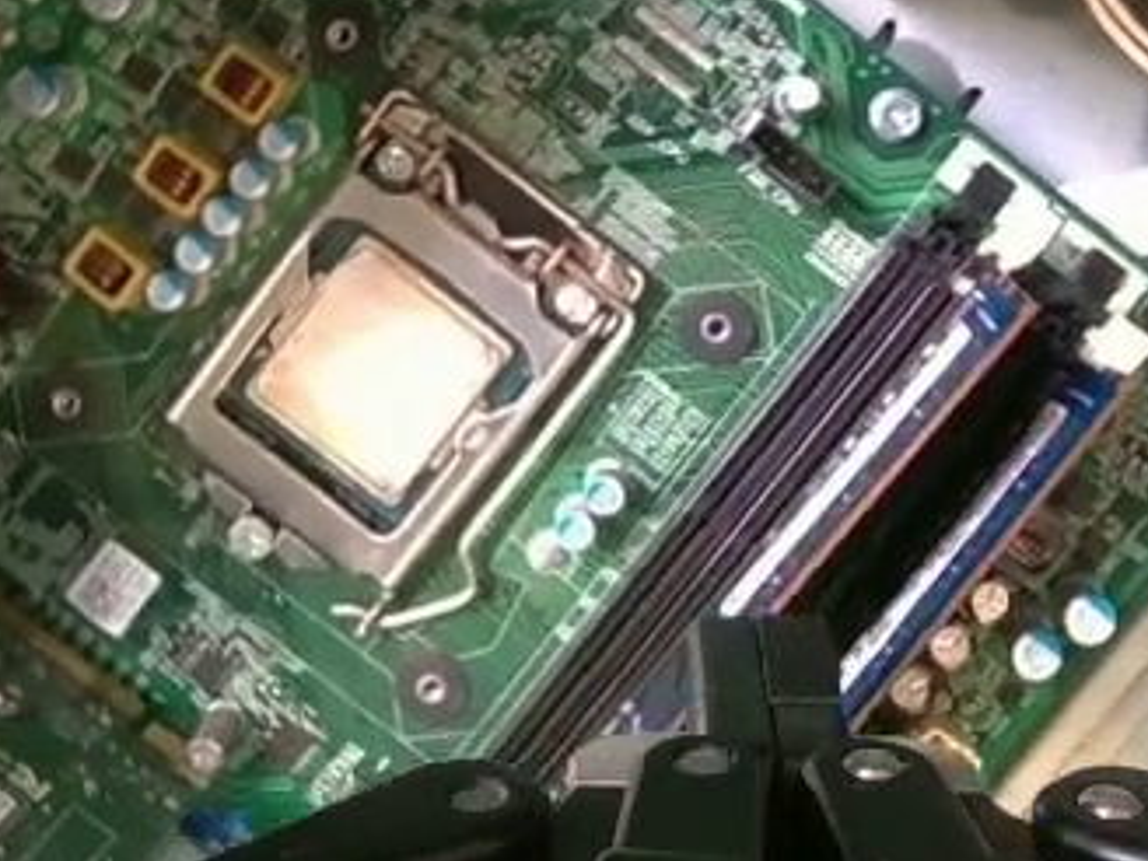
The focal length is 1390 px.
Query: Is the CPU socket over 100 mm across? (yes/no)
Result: No.
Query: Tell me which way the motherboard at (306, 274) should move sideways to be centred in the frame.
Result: Right.
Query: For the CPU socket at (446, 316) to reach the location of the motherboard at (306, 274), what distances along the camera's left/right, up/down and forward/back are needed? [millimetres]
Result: Left 22 mm, up 6 mm, forward 1 mm.
